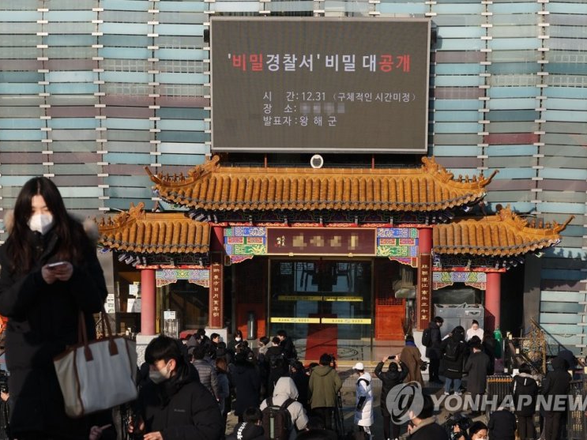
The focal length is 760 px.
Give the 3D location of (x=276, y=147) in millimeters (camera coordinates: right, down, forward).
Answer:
(-454, -1988, 20770)

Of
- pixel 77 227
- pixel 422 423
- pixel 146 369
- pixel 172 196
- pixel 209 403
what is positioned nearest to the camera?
pixel 77 227

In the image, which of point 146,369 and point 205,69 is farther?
point 205,69

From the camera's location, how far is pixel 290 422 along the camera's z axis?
10.5 metres

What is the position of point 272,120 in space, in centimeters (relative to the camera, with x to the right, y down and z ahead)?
(-58, -271, 2069)

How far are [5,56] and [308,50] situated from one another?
850 centimetres

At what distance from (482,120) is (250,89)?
21.7ft

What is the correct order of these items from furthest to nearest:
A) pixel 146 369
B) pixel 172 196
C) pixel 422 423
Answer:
1. pixel 172 196
2. pixel 146 369
3. pixel 422 423

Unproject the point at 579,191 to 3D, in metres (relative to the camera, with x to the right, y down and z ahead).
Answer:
(8.08, -0.80, 21.37)

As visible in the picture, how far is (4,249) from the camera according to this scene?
190 inches

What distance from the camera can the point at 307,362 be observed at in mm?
20294

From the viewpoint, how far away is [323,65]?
67.7ft

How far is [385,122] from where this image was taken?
67.8 ft

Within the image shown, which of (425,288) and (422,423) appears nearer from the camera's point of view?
(422,423)

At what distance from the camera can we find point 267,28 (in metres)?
20.6

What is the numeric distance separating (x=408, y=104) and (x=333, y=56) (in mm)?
2424

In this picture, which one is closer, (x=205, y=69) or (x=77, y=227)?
(x=77, y=227)

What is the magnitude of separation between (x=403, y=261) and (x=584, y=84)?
726 cm

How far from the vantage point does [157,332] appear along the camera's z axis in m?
20.7

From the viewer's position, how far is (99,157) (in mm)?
21737

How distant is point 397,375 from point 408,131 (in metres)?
8.96

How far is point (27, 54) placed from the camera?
21.4 meters

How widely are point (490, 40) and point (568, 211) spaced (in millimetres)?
5288
